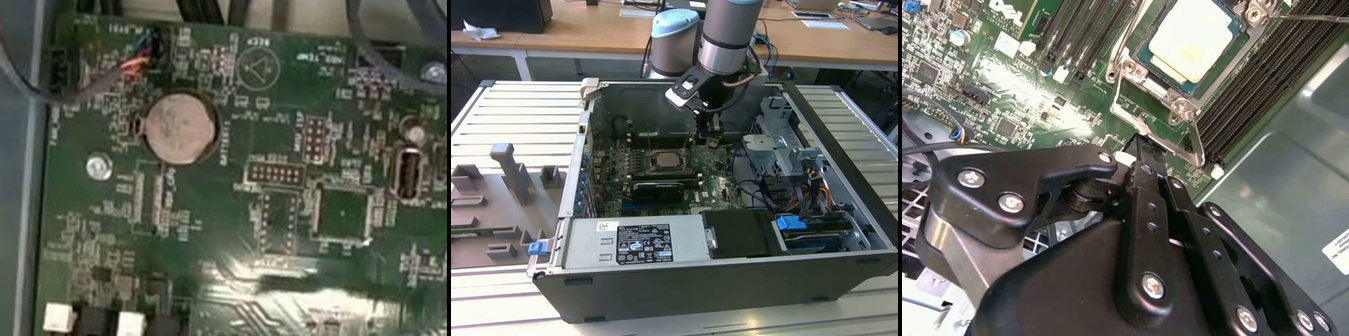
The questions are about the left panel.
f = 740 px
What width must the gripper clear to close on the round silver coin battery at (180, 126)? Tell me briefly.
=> About 2.1 centimetres.
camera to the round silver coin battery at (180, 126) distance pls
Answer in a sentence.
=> The camera is 20.8 centimetres from the round silver coin battery at (180, 126).
